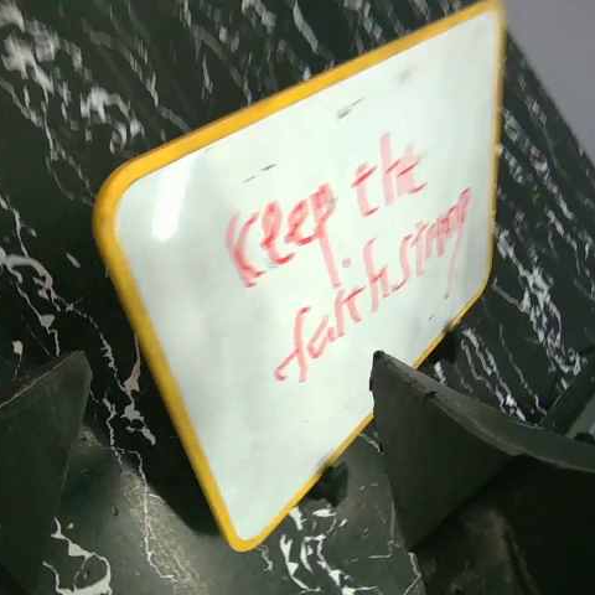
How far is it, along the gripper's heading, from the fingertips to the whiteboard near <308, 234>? Approximately 3.3 in.
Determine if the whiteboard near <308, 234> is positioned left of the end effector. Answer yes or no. no
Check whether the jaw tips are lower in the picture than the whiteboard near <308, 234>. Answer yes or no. Yes.
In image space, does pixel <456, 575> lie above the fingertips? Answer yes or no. No.
